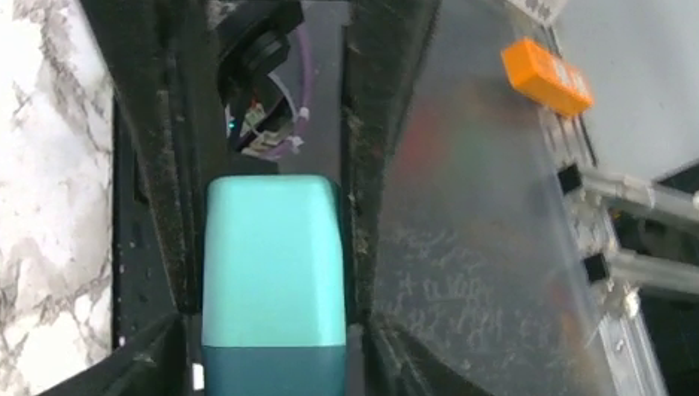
How far from the camera would you say point (x=391, y=355) is?
A. 2 inches
B. 4 inches
C. 9 inches
B.
What's the 3D distance point (x=415, y=323) to point (x=209, y=142)?
A. 9 inches
B. 17 inches
B.
Say the depth of point (x=415, y=323).
A. 39 inches
B. 21 inches
B.
What's the camera depth reading for point (x=424, y=42)?
A. 13 inches
B. 4 inches
C. 23 inches
D. 8 inches
B.
Tell me if point (x=209, y=142) is farther away than point (x=582, y=358).
A. Yes
B. No
B.
Which is the more distant of point (x=489, y=84) and point (x=529, y=295)?
A. point (x=489, y=84)
B. point (x=529, y=295)
A.
Based on this photo, what's the distance between point (x=424, y=42) and point (x=391, y=355)?
A. 2 inches
B. 3 inches
A.
